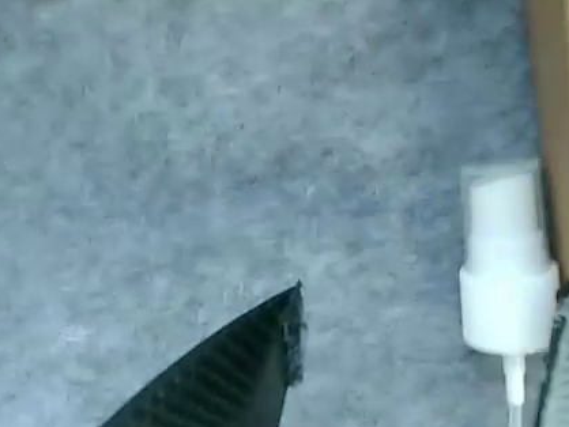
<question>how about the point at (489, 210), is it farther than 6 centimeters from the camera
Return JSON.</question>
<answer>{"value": true}</answer>
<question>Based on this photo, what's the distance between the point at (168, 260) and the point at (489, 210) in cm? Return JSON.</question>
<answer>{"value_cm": 8.3}</answer>
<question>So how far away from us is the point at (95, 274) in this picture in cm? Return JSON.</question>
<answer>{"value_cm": 16.9}</answer>
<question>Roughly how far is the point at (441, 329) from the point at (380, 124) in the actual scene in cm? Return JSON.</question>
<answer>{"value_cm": 5.4}</answer>
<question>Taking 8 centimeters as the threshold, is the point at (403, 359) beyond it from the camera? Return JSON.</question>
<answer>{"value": true}</answer>
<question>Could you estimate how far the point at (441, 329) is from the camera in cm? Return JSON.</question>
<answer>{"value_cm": 15.4}</answer>
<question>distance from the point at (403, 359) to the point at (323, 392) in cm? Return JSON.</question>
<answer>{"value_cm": 2.4}</answer>
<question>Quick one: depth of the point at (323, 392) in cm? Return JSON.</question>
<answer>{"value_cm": 16.4}</answer>
